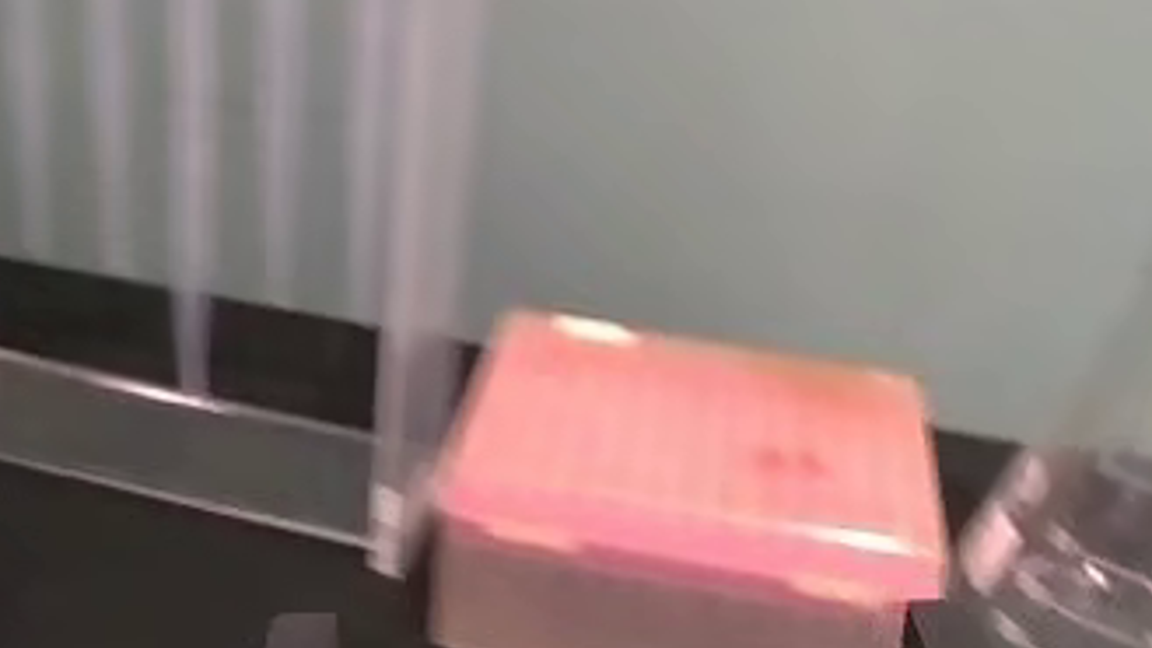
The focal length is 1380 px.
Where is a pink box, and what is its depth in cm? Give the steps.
Position in the image: (702, 520)
Edge pixels: (438, 472), (944, 564)
Span in the image = √((944 − 438)² + (564 − 472)²) = 514 px
Physical span ≈ 11.6 cm
Depth = focal length × physical span ÷ span in the image = 1380 × 11.6 ÷ 514 = 31.1 cm
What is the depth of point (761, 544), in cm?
31.0
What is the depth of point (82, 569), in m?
0.351
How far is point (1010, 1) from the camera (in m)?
0.683
